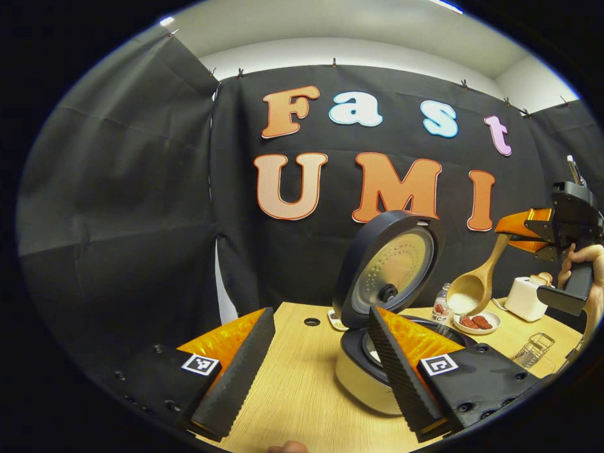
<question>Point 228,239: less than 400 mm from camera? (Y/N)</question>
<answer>N</answer>
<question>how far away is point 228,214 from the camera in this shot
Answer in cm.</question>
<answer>92.9 cm</answer>
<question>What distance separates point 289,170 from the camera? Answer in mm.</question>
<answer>822 mm</answer>
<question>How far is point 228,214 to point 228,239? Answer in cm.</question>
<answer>13.8 cm</answer>
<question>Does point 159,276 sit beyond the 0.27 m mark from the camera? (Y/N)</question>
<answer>Y</answer>
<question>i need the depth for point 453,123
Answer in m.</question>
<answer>0.639 m</answer>
